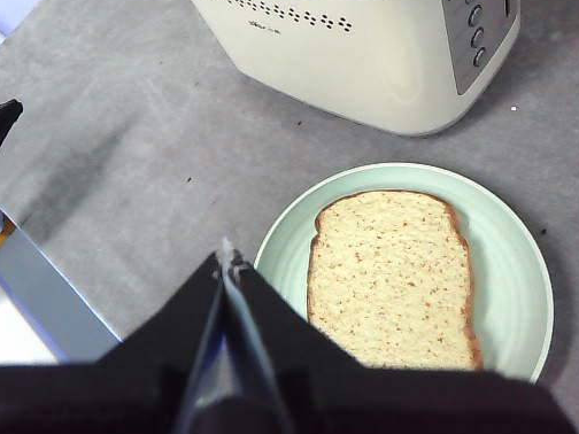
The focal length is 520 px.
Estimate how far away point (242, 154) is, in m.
0.501
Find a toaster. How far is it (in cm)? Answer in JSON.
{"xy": [369, 5], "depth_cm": 30.2}
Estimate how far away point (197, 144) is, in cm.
53.4
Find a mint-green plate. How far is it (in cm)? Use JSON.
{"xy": [514, 303], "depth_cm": 33.7}
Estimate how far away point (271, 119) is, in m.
0.507
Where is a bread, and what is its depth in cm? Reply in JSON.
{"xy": [390, 280], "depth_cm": 36.1}
